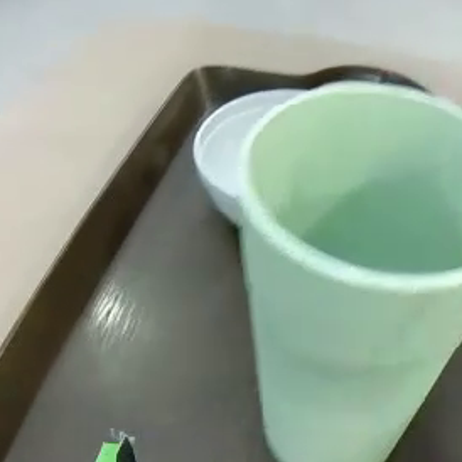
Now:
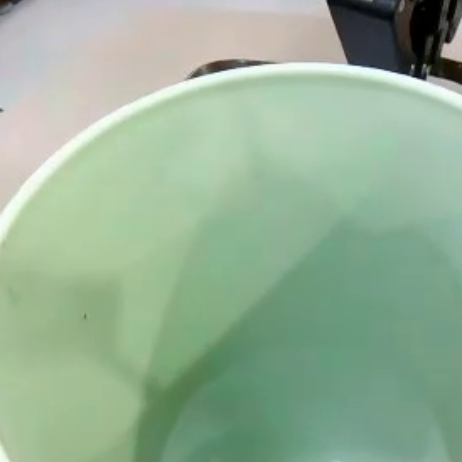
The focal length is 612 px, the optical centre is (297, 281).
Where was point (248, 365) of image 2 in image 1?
hidden
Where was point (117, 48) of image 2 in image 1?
[104, 51]
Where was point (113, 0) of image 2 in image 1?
[38, 5]
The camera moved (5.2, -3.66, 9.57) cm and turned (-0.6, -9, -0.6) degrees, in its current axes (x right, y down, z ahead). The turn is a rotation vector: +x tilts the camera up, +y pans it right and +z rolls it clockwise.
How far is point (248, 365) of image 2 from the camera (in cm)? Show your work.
Match in image 1: hidden, so can't triangulate
Estimated depth ≈ 15.1 cm
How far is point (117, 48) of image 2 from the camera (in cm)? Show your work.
Match in image 1: (104, 51)
Lens distortion: too large to triangulate
Estimated depth ≈ 46.2 cm
